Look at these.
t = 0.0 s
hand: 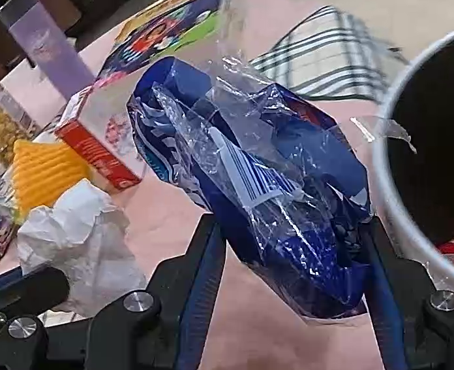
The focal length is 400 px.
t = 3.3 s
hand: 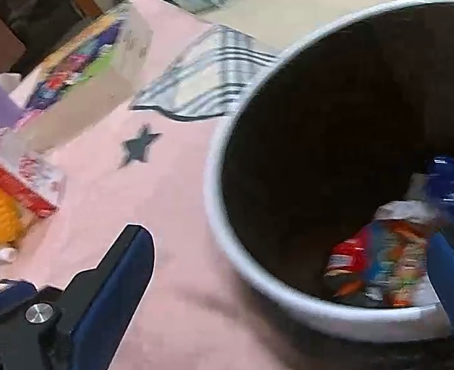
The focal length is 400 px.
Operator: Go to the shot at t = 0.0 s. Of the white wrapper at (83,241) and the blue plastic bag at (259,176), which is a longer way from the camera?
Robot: white wrapper
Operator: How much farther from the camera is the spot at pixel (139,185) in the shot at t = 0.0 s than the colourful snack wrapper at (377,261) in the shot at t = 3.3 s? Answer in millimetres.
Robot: 107
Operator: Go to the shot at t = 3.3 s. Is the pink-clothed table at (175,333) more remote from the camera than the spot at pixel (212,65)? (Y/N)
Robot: N
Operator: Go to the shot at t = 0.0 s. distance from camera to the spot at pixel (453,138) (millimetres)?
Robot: 229
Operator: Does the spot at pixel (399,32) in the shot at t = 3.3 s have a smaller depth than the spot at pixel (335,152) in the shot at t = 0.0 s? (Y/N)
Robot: N
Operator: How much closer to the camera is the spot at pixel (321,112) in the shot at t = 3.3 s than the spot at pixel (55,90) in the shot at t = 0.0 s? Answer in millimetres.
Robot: 464
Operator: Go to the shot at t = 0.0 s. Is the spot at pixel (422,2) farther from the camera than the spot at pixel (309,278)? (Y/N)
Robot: Y
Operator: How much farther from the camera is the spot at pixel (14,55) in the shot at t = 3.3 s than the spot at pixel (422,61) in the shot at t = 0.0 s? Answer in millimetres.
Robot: 3235
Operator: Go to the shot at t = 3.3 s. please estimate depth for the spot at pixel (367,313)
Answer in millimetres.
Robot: 122
